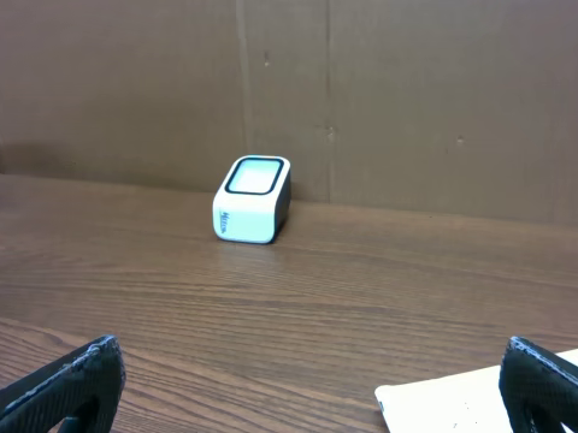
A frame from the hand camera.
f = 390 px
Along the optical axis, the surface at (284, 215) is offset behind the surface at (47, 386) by 522mm.
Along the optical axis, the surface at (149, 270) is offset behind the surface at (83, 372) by 416mm.
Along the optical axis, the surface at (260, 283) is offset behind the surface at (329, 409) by 162mm.
